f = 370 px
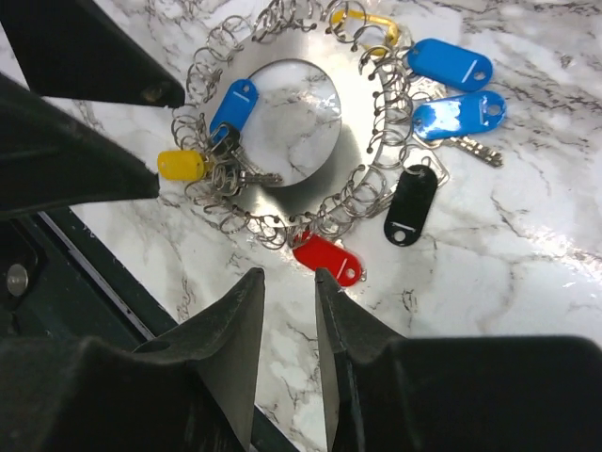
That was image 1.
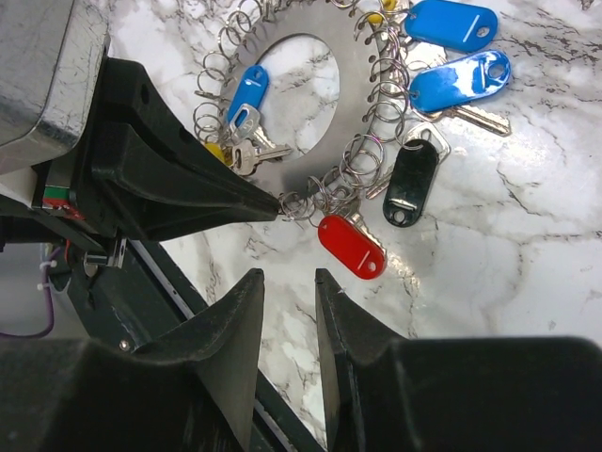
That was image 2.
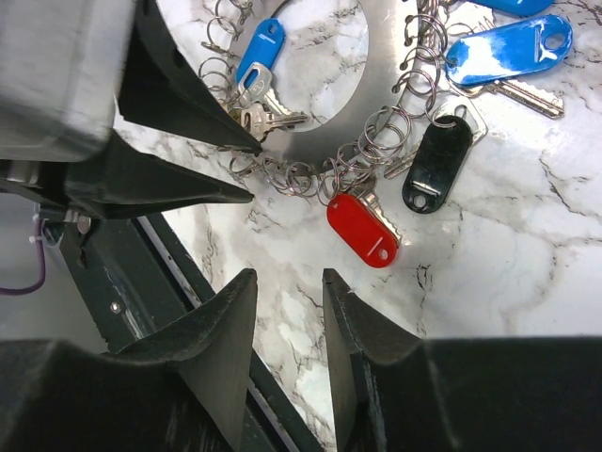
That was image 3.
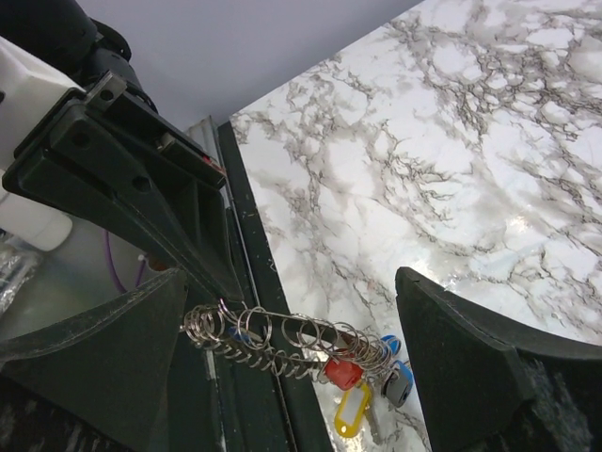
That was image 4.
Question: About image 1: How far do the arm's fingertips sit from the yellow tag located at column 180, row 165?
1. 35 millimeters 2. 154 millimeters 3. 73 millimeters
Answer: 2

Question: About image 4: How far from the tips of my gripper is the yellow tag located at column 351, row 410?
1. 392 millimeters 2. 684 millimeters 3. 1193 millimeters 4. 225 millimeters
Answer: 4

